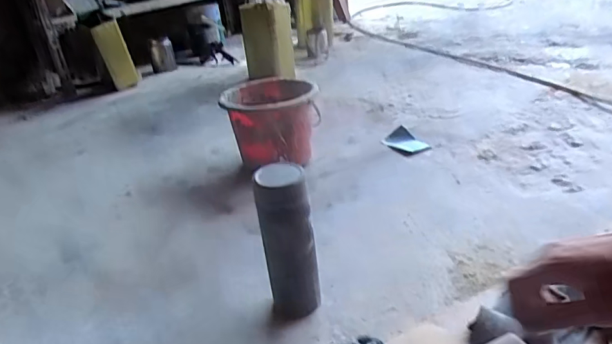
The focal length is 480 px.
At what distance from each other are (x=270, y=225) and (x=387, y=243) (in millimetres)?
276

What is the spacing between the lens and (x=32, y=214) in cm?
97.4

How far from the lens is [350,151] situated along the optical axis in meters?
1.103

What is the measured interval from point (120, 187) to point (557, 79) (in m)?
1.231

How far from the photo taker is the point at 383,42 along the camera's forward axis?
6.626 ft

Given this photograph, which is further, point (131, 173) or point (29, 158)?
point (29, 158)

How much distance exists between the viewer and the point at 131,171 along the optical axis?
1.116 meters

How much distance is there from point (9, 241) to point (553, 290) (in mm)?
906

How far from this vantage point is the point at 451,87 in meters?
1.424

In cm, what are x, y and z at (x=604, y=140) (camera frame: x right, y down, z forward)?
(64.7, -6.8, 103.9)

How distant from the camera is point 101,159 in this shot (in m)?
1.206

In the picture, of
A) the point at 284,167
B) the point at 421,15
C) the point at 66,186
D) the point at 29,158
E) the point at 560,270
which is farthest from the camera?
the point at 421,15

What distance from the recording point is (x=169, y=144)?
4.114 ft

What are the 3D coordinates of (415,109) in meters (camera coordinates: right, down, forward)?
(0.300, -0.172, 1.318)

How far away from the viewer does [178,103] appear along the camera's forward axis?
5.240 ft

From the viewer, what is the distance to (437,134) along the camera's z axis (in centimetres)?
114.3

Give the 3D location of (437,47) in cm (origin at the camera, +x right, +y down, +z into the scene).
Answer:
(51.8, -48.7, 188.6)

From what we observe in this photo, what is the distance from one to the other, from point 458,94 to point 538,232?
657mm

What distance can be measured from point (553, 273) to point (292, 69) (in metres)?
1.525

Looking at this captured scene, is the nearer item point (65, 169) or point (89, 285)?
point (89, 285)

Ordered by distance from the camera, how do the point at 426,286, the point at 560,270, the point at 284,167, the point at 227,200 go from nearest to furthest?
the point at 560,270
the point at 284,167
the point at 426,286
the point at 227,200

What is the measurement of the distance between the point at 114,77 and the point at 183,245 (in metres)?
1.066
